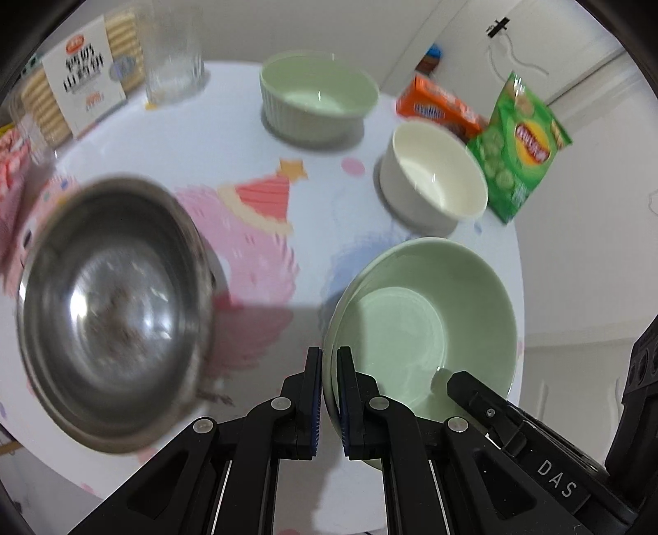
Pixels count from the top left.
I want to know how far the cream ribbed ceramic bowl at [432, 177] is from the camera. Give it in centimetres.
26.1
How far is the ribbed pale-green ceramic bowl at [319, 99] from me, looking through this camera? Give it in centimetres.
24.1
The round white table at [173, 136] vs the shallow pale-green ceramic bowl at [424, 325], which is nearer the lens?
shallow pale-green ceramic bowl
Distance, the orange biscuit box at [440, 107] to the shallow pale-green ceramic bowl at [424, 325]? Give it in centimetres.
28.2
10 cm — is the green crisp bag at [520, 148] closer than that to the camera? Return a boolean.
false
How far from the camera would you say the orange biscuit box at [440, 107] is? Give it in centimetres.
24.1
